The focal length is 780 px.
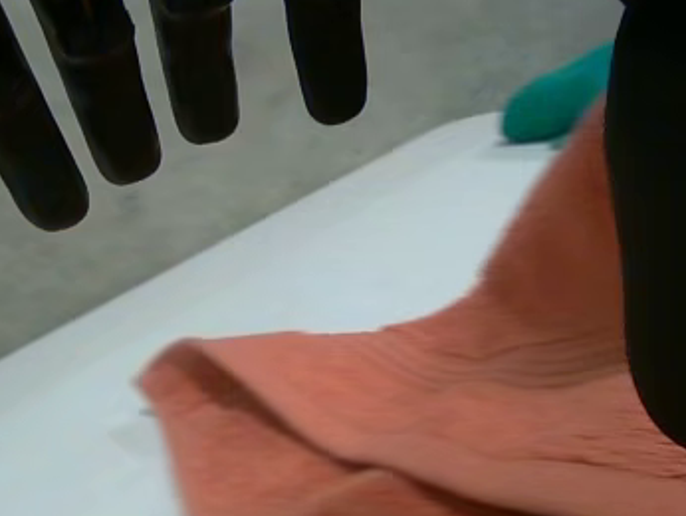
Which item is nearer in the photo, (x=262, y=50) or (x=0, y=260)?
(x=0, y=260)

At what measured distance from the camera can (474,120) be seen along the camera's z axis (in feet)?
3.081

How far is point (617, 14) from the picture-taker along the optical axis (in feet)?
4.045

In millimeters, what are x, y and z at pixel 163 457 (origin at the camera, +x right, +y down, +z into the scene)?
(-85, 94, 358)

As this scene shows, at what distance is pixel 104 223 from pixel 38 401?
265 millimetres

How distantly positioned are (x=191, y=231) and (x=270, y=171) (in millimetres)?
115

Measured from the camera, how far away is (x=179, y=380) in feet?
1.301

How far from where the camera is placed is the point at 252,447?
326 mm

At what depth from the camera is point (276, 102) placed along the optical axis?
857 millimetres

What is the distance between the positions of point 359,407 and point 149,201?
19.73 inches

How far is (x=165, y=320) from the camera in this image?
58.9 cm

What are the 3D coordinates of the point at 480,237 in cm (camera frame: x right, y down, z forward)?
(8.8, -1.2, 50.4)

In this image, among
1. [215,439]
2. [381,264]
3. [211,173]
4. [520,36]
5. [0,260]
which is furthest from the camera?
[520,36]

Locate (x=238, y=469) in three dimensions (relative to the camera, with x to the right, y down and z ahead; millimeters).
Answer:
(-43, 87, 313)

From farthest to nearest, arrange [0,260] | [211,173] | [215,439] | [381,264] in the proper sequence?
[211,173] → [0,260] → [381,264] → [215,439]

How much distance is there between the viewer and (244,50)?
832 mm

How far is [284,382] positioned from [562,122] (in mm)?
407

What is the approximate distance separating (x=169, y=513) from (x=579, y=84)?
487 millimetres

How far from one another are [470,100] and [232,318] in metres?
0.620

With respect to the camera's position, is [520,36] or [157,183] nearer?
[157,183]

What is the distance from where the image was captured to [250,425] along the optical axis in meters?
0.346

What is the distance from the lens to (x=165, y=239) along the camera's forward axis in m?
0.776

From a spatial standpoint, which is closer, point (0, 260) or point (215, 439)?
point (215, 439)
